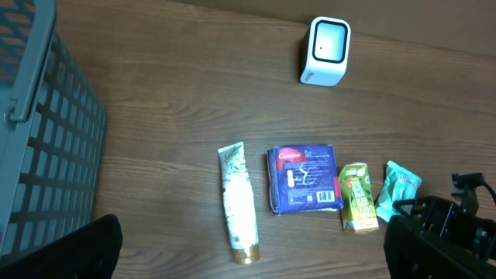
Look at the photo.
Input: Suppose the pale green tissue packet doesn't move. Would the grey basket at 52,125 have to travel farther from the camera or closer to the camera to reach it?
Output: farther
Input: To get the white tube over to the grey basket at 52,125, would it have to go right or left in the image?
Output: left
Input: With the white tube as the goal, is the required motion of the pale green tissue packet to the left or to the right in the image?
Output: left
